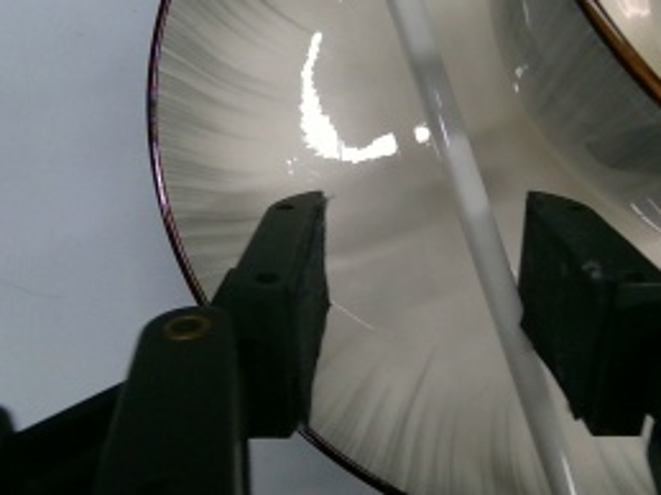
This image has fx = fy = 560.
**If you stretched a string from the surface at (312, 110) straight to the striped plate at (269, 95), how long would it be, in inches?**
0.4 inches

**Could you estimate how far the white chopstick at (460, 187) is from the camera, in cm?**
12.2 centimeters

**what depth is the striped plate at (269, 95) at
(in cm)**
13.1 centimeters

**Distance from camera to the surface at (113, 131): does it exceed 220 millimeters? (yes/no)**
no

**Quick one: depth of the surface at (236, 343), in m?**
0.070 meters

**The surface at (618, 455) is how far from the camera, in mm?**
110 millimeters

